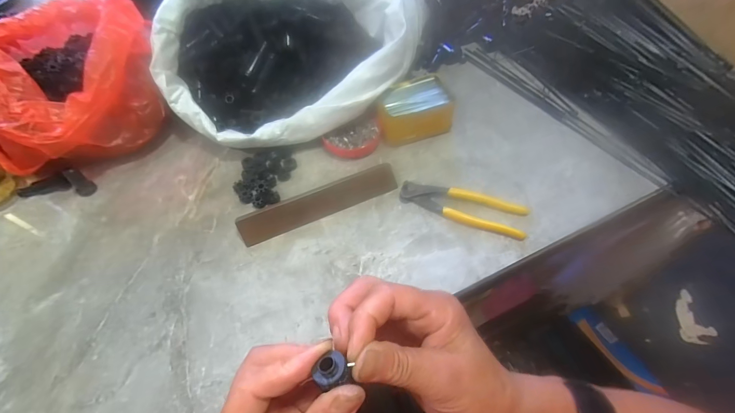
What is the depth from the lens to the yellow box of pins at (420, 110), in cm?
55.1
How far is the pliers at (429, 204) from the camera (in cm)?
46.6
